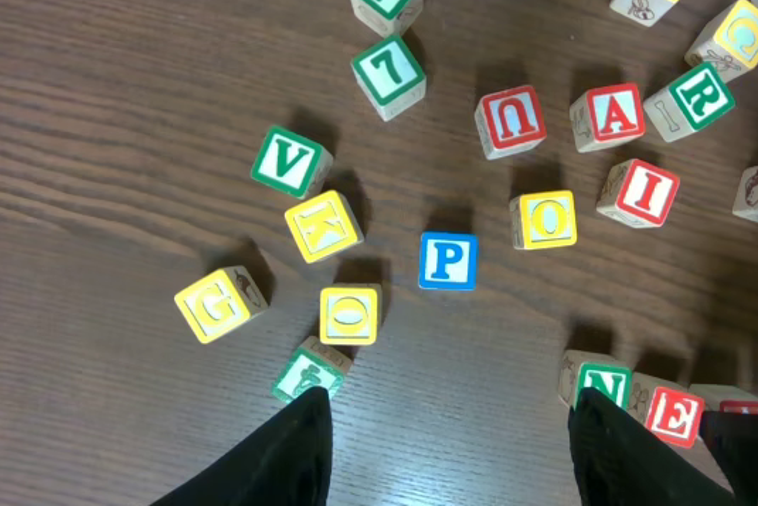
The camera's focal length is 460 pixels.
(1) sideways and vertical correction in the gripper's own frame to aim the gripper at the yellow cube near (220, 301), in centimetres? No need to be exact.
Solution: left by 12 centimetres, down by 6 centimetres
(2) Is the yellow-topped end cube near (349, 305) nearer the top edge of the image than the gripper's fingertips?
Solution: yes
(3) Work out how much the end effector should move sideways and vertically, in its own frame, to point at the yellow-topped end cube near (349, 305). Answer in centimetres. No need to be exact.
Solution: left by 5 centimetres, down by 6 centimetres
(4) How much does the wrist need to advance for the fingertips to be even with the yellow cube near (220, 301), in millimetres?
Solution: 132 millimetres
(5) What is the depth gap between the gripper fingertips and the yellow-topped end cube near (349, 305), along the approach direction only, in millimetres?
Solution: 135 millimetres
